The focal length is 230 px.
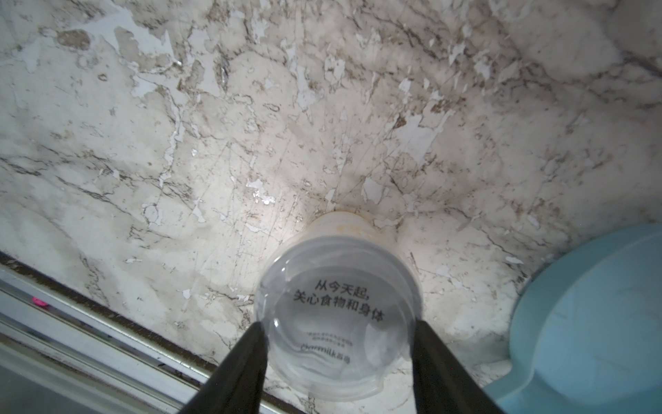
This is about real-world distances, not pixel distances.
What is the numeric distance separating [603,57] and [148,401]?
38.0cm

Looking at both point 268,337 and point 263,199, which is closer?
point 268,337

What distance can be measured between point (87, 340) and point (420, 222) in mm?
264

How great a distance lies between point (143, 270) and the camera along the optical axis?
16.4 cm

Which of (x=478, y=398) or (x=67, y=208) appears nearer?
(x=478, y=398)

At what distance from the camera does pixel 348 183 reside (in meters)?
0.140

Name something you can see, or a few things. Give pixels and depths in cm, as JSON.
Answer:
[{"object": "light blue plastic scoop", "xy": [591, 322], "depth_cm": 15.8}]

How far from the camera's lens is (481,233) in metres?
0.146

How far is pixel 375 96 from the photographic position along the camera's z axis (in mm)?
126

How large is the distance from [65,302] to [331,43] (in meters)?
0.250

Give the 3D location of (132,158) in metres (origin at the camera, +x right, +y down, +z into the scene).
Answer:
(-0.122, -0.027, 0.141)

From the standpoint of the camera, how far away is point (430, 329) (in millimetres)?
89

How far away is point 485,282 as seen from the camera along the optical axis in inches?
6.11

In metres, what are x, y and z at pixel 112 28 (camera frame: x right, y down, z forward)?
(-0.116, -0.086, 0.122)

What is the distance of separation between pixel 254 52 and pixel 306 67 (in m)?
0.028

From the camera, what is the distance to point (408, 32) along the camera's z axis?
117 mm

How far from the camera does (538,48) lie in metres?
0.117

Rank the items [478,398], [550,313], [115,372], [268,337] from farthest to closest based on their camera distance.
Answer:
[115,372], [550,313], [268,337], [478,398]
